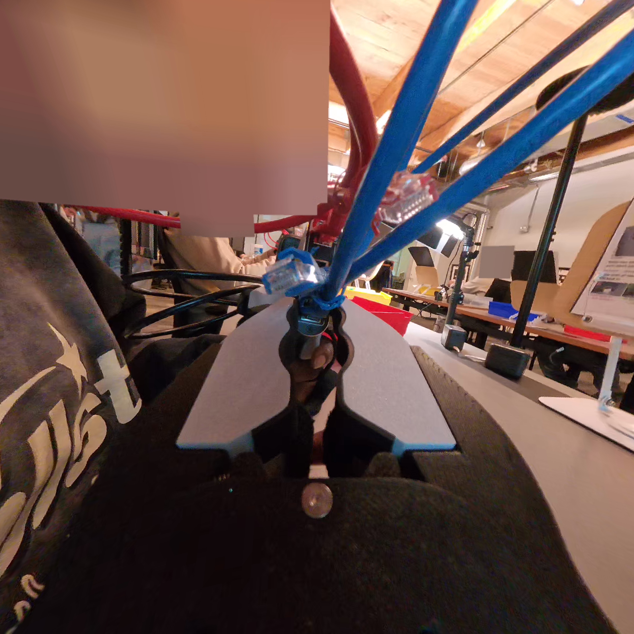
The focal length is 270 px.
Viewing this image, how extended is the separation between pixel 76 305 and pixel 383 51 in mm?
4383

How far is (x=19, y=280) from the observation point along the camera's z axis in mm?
196

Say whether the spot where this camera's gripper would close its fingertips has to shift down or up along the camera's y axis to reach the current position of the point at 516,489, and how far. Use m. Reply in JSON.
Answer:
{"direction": "down", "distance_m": 0.044}

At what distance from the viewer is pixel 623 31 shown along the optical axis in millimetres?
2290

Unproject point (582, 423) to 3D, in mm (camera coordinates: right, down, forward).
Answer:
(415, 166, 416)

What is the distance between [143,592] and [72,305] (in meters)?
0.272

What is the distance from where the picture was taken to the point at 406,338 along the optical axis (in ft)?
2.699

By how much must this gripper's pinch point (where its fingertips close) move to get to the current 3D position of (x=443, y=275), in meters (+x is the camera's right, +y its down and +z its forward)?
(2.161, -0.691, 4.382)

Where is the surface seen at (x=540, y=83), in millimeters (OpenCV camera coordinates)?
(2505, -2612, 2978)

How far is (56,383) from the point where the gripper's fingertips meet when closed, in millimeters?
187

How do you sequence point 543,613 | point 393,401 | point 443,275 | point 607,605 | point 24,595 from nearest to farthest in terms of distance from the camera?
point 543,613, point 393,401, point 24,595, point 607,605, point 443,275

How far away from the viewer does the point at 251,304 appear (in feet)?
0.608

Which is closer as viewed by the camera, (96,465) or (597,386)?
(96,465)

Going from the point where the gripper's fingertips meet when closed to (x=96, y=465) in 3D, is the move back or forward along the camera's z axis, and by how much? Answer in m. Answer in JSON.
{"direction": "forward", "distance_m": 0.061}

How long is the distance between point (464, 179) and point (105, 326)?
307 mm

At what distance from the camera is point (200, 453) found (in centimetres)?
6.2

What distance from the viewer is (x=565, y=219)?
4186 mm

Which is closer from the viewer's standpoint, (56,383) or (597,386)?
(56,383)

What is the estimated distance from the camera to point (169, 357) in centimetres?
31.4

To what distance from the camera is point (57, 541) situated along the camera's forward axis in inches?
6.20

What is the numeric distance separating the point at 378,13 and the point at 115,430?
13.452 ft

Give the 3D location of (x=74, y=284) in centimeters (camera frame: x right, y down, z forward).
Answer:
(-21.9, -3.0, 24.0)

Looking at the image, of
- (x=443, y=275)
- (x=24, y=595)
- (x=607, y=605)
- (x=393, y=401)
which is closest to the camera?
(x=393, y=401)

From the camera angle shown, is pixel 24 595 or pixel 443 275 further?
pixel 443 275

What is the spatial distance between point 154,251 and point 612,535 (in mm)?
827

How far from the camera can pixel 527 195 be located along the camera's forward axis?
15.951 feet

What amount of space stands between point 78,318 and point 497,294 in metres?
3.489
